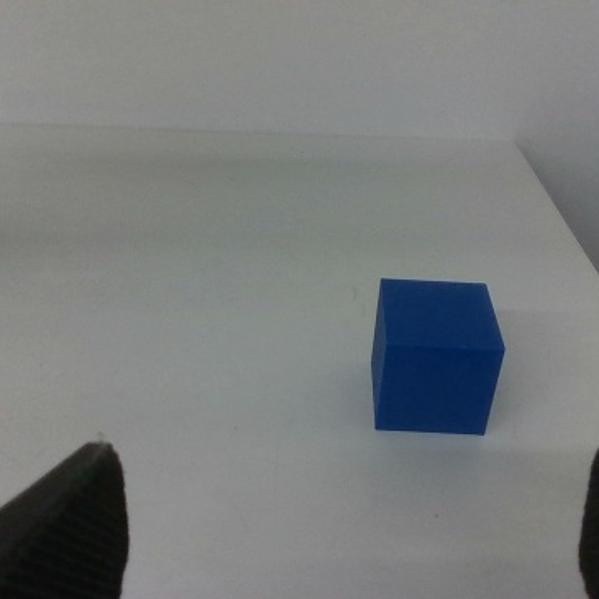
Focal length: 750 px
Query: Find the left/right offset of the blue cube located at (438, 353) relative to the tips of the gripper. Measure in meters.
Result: right: 0.044
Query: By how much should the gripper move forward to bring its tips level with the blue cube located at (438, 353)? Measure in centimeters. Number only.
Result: 18.0
